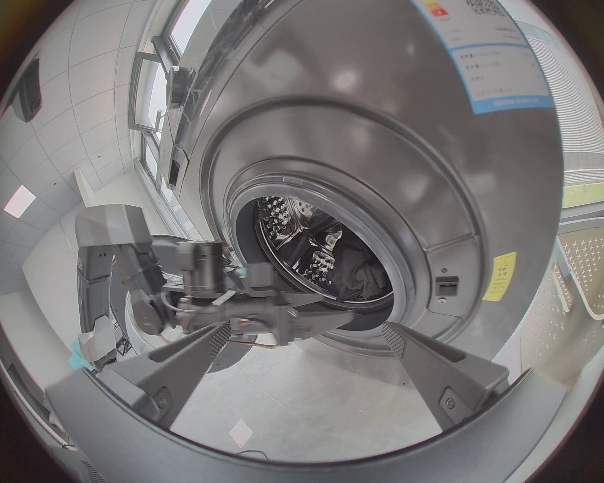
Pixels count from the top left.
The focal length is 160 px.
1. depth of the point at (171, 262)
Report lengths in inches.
12.0 in
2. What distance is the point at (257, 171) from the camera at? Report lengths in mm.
170 mm
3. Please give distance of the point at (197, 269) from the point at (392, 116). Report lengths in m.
0.214 m
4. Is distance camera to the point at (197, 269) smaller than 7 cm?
no
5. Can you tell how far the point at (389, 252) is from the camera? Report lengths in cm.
13.7 cm
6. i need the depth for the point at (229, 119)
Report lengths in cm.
13.3 cm
